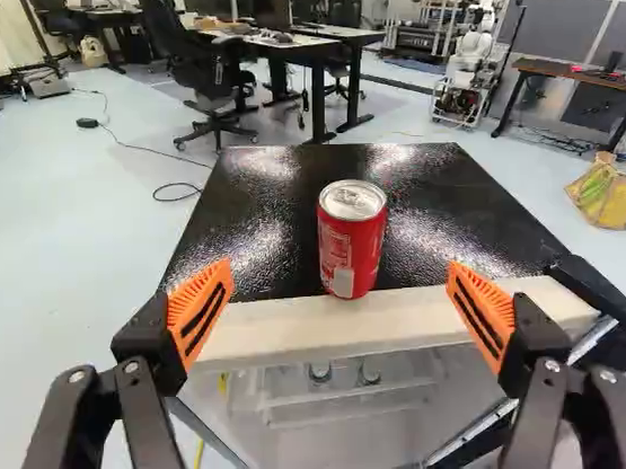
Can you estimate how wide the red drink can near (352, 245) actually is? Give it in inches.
Approximately 2.1 inches.
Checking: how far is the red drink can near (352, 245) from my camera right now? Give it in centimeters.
Approximately 21.6 centimeters.
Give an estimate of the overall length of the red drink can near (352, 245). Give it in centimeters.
Approximately 11.3 centimeters.
